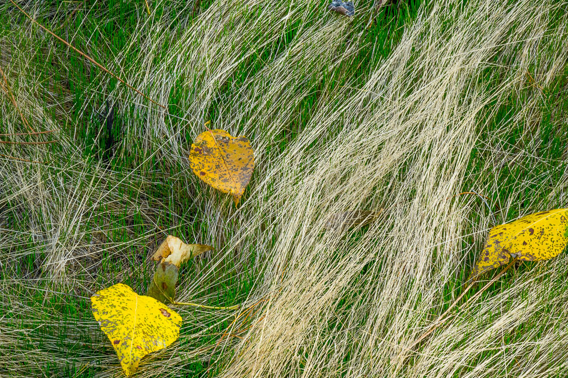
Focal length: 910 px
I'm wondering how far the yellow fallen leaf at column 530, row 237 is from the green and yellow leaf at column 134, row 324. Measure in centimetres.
~25.3 cm
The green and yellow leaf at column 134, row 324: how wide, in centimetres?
~5.2 cm
